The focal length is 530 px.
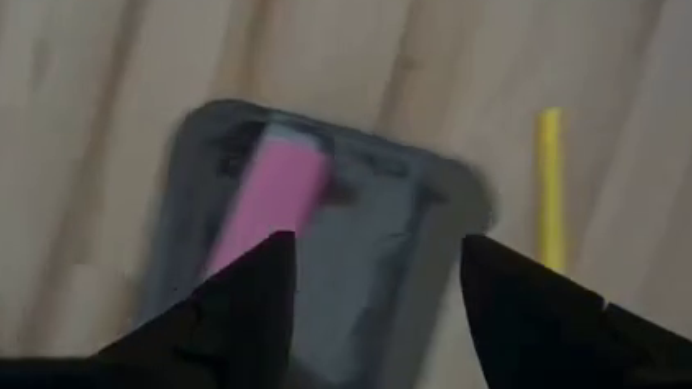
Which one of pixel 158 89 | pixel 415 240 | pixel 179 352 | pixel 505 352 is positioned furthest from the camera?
pixel 415 240

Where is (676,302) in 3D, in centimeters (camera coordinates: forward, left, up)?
(33.3, -20.5, -6.7)

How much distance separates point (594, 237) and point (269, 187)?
0.210 m

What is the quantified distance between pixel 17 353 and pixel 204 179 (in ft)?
0.496

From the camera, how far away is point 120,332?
12.13 inches

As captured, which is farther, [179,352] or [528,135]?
[528,135]

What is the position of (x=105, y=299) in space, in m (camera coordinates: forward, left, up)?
(0.303, 0.137, -0.060)

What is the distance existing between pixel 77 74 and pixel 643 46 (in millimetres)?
317

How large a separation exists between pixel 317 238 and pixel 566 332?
9.23 inches

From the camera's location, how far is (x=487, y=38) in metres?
0.295

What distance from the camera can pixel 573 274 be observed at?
12.75 inches

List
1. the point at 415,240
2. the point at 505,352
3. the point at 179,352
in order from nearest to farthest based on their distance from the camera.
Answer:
the point at 179,352
the point at 505,352
the point at 415,240

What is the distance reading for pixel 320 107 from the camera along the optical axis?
0.294 meters

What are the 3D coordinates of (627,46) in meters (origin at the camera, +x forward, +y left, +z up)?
(0.302, -0.161, 0.085)

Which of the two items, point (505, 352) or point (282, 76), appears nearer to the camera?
point (505, 352)

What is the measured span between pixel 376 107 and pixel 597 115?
0.130 metres

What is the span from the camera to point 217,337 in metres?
0.065

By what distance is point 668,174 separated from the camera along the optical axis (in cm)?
31.7

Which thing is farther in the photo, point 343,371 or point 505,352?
point 343,371

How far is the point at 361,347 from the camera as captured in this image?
313 millimetres

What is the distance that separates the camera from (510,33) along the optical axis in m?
0.295

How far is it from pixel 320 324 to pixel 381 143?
0.356ft

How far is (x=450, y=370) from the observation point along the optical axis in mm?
329
